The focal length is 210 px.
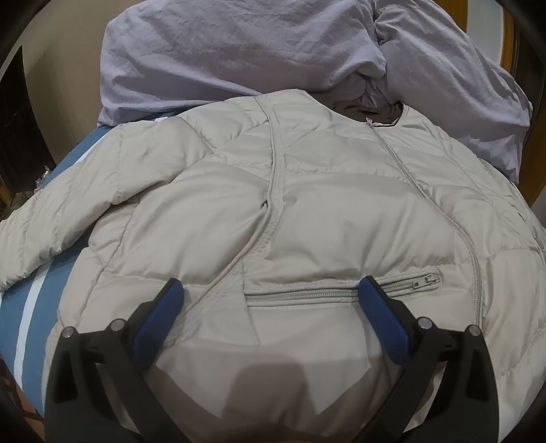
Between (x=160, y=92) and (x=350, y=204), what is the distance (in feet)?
1.27

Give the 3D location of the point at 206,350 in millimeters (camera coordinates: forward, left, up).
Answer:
(81, 30, -60)

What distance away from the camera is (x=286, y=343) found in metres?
0.08

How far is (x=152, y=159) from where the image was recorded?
0.515 ft

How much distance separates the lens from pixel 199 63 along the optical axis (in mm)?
271

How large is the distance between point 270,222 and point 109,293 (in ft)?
0.36

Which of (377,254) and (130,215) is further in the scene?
(130,215)

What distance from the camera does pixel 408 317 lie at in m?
0.07

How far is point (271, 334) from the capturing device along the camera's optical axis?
0.286 feet

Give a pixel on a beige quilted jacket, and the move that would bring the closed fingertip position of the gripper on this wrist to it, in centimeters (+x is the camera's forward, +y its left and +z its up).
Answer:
[307,211], offset (-0.3, -2.2, 4.1)

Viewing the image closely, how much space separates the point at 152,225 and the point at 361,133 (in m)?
0.26

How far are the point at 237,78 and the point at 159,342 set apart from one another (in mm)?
377

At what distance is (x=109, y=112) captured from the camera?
294mm

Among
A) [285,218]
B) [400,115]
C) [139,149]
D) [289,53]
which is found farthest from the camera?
[400,115]

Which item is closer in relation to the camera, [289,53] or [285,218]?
[285,218]

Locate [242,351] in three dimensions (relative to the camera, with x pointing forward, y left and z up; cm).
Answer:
(8.2, 1.3, -5.9)

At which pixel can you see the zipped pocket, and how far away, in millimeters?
(341, 290), 98 millimeters

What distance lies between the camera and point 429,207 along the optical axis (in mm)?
127

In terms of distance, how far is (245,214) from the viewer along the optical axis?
0.427 feet
